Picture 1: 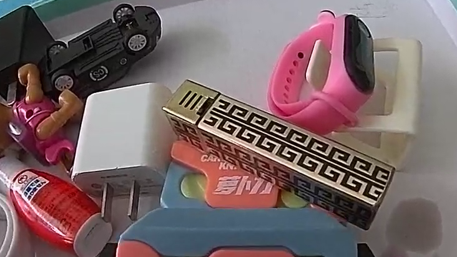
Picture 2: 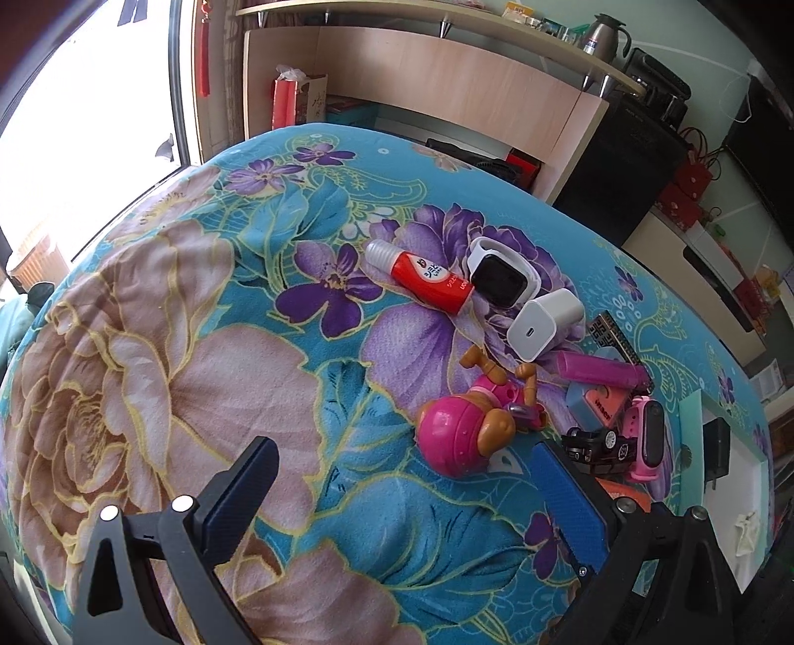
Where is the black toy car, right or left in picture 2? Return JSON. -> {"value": "right"}
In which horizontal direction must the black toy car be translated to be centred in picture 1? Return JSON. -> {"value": "right"}
